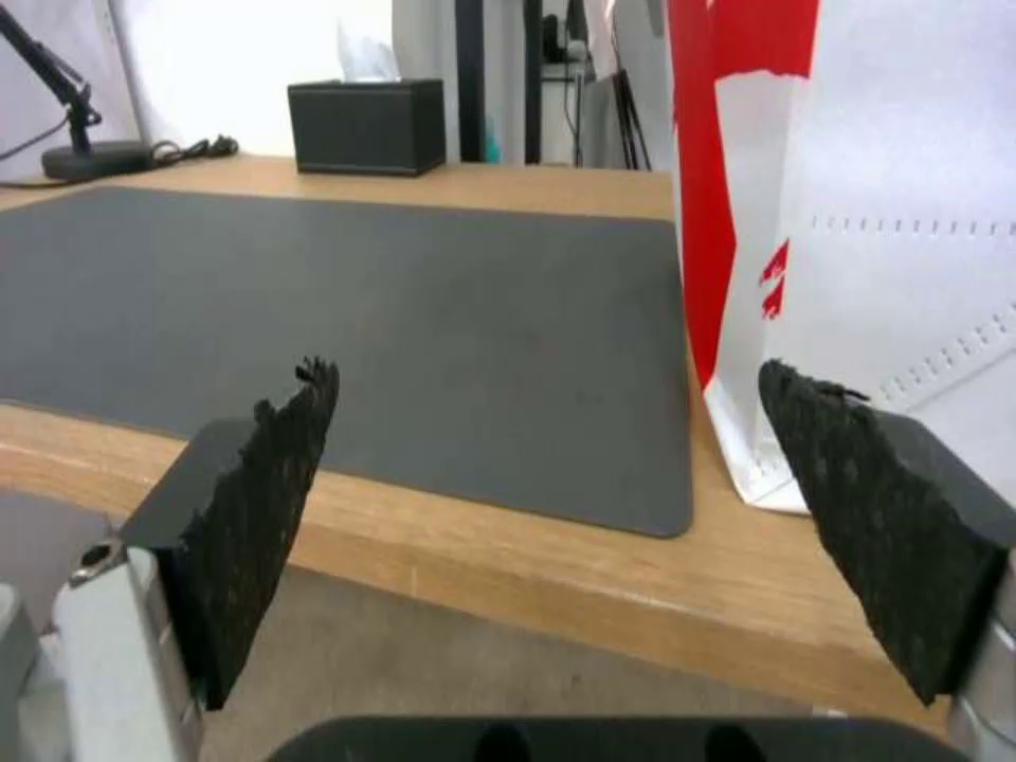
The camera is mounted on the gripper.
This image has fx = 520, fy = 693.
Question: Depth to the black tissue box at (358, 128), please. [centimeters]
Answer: 75.4 centimeters

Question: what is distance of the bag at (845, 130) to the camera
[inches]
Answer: 7.5 inches

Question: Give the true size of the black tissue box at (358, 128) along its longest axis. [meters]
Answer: 0.227 meters

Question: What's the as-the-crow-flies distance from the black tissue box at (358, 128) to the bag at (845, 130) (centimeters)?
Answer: 69.4 centimeters

